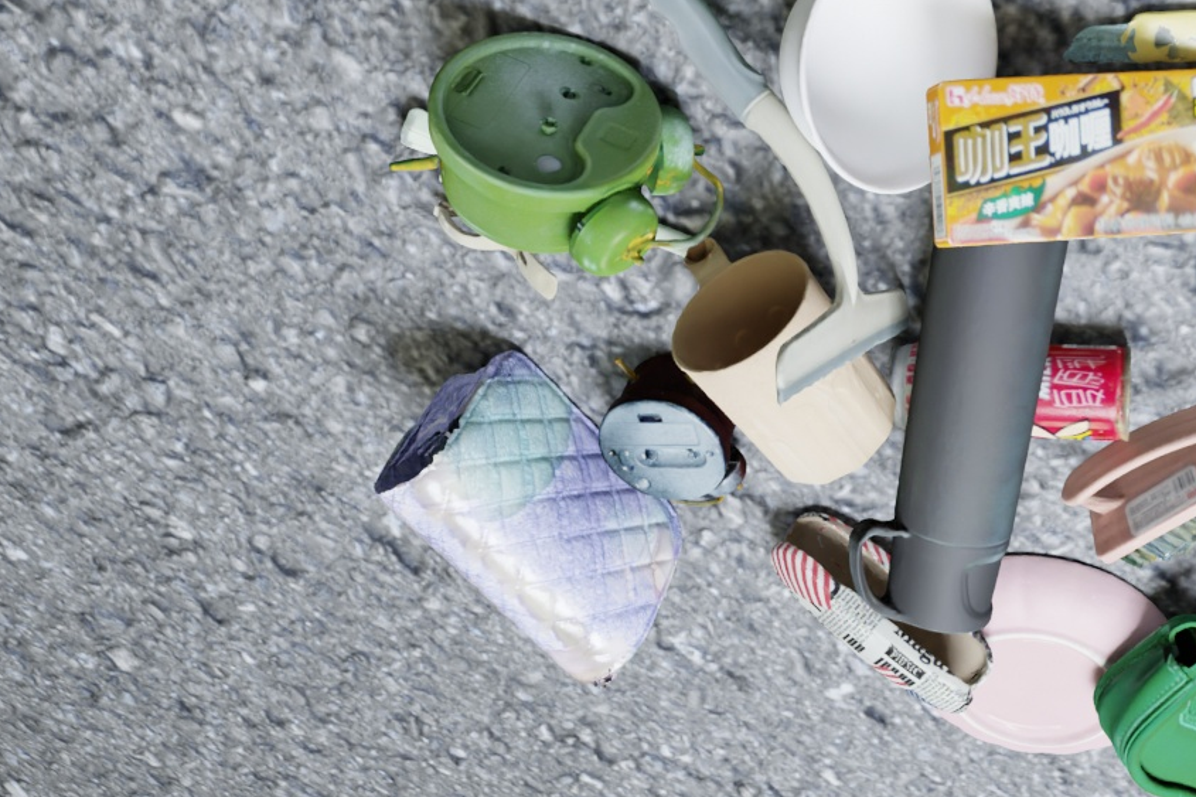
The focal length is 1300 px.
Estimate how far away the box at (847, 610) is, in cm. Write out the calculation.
Opposite edges: (787, 533), (972, 689)
Physical span parallel to the image plane ~ 15.8 cm
Apparent span = sqrt((972 - 787)**2 + (689 - 533)**2) = 242 px
Depth = focal length * physical span / apparent span = 1300 * 15.8 / 242 = 84.9 cm
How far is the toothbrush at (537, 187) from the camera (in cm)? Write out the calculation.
Opposite edges: (392, 169), (708, 169)
Physical span parallel to the image plane ~ 18.0 cm
Apparent span = 708 - 392 = 316 px
Depth = focal length * physical span / apparent span = 1300 * 18.0 / 316 = 74.1 cm
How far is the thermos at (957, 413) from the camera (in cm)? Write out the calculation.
Opposite edges: (1012, 243), (910, 624)
Physical span parallel to the image plane ~ 20.5 cm
Apparent span = sqrt((1012 - 910)**2 + (624 - 243)**2) = 394 px
Depth = focal length * physical span / apparent span = 1300 * 20.5 / 394 = 67.6 cm
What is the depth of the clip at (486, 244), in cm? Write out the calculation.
Opposite edges: (432, 210), (557, 288)
Physical span parallel to the image plane ~ 8.5 cm
Apparent span = sqrt((557 - 432)**2 + (288 - 210)**2) = 147 px
Depth = focal length * physical span / apparent span = 1300 * 8.5 / 147 = 75.2 cm
